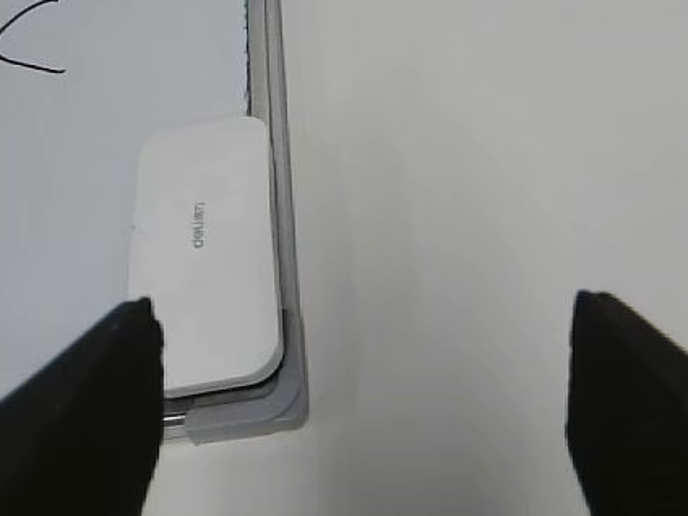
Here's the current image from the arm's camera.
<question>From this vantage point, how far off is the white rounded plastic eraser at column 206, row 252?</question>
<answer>approximately 336 millimeters</answer>
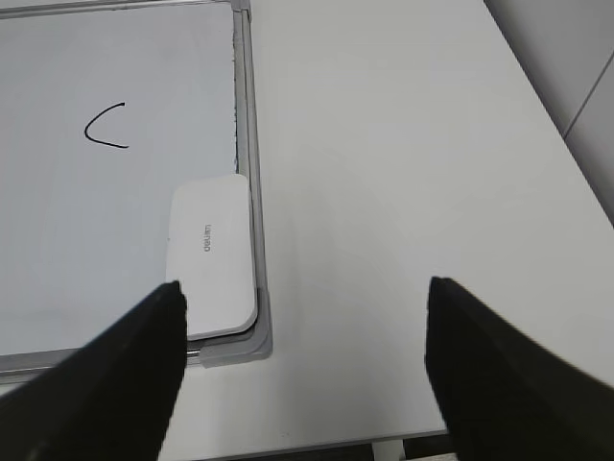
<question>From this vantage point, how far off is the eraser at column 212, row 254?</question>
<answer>approximately 334 millimeters</answer>
